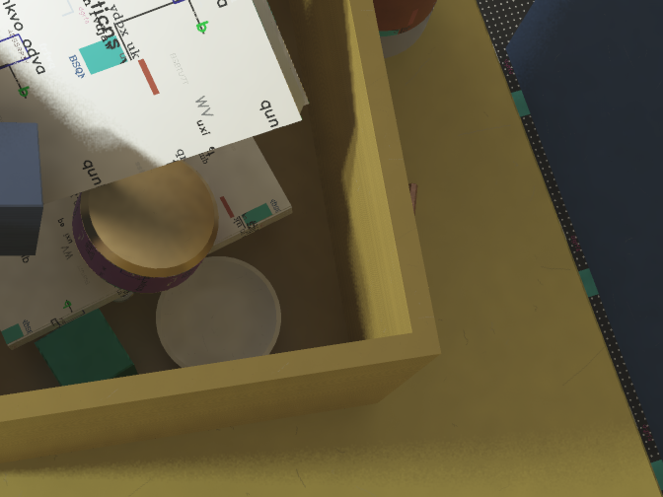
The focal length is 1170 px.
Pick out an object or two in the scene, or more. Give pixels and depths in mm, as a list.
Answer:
- can (147, 228): 692 mm
- bowl (219, 315): 785 mm

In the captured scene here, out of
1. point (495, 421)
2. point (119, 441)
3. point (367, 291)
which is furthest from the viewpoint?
point (495, 421)

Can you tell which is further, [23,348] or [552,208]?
[552,208]

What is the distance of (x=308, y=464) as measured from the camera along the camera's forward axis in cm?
77.4

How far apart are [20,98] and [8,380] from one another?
20.9cm

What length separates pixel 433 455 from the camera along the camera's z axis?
2.573 ft

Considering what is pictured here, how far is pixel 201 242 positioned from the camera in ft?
2.302

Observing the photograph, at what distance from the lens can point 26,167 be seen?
61.2cm

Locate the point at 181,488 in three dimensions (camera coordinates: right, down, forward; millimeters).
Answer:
(-98, 156, 762)

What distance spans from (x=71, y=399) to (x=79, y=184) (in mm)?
161

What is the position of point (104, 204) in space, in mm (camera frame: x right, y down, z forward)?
(-134, -26, 687)

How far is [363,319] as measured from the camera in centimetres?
72.0

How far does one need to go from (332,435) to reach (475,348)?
114 millimetres

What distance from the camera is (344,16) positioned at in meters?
0.636

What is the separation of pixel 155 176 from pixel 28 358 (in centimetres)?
16.1

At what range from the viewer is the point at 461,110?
2.774 feet

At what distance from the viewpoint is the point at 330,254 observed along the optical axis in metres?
0.807
